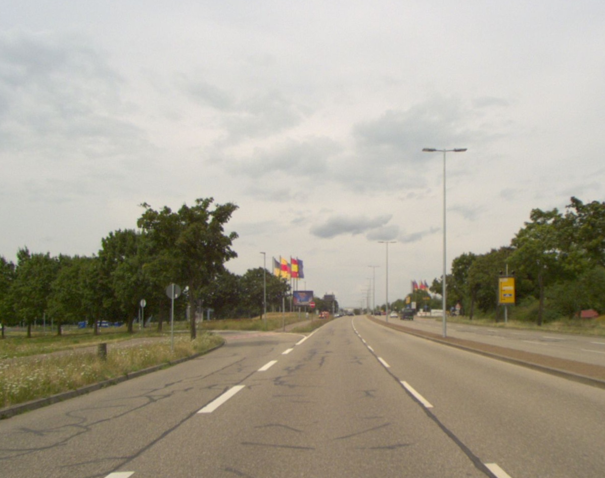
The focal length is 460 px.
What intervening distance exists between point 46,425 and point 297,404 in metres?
4.28

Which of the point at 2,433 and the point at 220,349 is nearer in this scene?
the point at 2,433

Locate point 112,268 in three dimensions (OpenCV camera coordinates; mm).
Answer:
(-21051, 3545, 53102)

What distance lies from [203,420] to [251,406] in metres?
1.22

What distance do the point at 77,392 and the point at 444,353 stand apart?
12089 millimetres

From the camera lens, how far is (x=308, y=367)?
14.3 meters

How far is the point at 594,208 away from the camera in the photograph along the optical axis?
29.9 m

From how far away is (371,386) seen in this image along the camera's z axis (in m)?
9.61

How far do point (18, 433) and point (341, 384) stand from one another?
617 centimetres

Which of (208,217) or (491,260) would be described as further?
(491,260)

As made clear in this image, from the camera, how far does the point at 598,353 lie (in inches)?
625

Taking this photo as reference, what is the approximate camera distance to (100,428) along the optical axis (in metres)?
7.17

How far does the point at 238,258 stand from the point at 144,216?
5961 mm

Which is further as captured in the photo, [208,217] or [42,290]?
[42,290]

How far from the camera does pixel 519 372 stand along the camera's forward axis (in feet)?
35.9

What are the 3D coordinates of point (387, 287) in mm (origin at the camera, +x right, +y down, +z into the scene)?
(10897, 6199, 57168)

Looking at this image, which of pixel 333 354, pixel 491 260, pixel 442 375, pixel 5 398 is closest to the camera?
pixel 5 398

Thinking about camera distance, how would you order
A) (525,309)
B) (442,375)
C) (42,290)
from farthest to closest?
(42,290) > (525,309) > (442,375)

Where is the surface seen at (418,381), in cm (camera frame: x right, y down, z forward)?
(267, 325, 1003)

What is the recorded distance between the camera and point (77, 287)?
6021 centimetres

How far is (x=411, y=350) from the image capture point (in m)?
17.9

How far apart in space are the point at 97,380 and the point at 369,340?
53.4 feet

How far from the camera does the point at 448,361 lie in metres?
13.9
